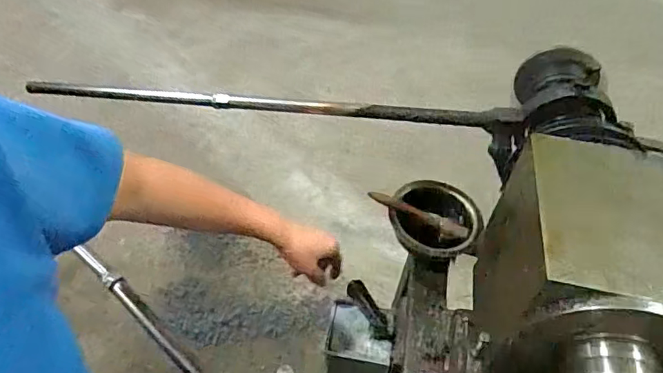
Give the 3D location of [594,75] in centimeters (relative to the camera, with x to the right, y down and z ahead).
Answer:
(29.6, -12.4, 57.3)

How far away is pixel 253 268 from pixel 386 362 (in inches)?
37.10

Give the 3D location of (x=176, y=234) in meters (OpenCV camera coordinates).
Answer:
(-0.482, 0.149, 1.581)

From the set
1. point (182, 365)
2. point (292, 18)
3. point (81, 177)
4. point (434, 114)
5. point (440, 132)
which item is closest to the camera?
point (81, 177)

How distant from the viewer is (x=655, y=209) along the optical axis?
0.432m

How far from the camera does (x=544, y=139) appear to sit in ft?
1.624

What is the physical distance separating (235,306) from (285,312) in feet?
0.479

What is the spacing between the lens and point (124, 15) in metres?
2.379

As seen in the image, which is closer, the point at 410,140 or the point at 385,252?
the point at 385,252

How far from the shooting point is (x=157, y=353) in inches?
52.68

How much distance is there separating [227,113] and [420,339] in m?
1.460

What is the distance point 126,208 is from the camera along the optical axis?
0.499 metres

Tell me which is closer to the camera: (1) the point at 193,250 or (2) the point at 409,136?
(1) the point at 193,250

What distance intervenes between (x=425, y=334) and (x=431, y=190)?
21.9 cm

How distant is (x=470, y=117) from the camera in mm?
629

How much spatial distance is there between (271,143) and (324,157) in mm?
222

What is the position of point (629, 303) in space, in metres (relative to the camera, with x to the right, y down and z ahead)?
(0.219, 0.086, 0.373)

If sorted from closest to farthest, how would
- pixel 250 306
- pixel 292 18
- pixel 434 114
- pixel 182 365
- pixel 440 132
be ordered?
pixel 182 365 → pixel 434 114 → pixel 250 306 → pixel 440 132 → pixel 292 18

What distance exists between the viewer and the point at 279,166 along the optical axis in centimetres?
191.8

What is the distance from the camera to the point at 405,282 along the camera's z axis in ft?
2.471

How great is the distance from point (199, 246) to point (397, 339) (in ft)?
3.369

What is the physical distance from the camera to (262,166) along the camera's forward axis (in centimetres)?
189.4

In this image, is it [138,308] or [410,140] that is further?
[410,140]
